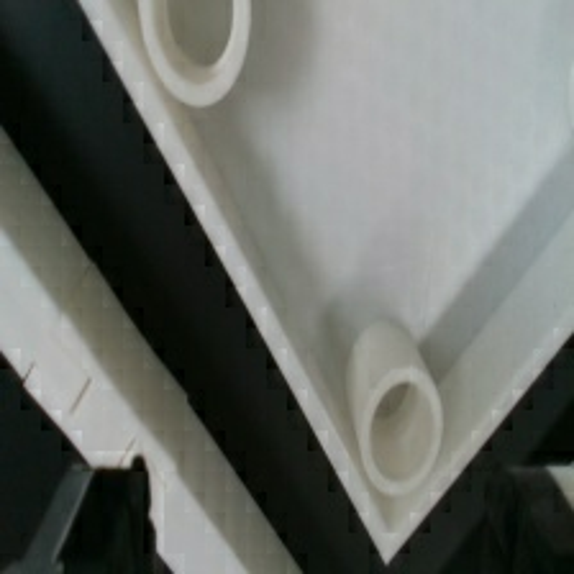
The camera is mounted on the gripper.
sensor-to-spot at (395, 272) distance: 0.168 meters
range to the spot at (119, 201): 0.154 meters
farther from lens, the spot at (424, 544) or the spot at (316, 224): the spot at (424, 544)
